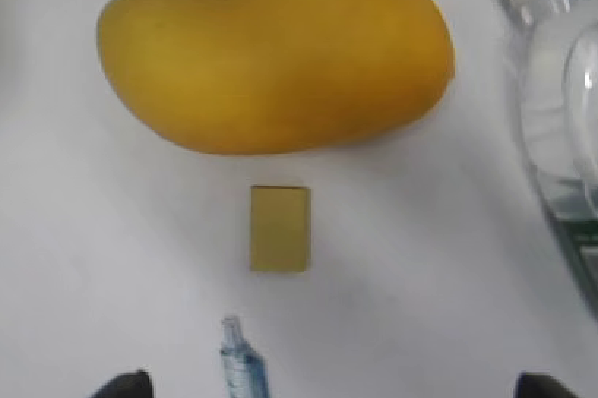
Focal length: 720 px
Side to side, the width of the eraser seen at (x=278, y=207) is about 22 mm.
The actual length of the eraser seen at (x=278, y=207) is close to 32 mm.
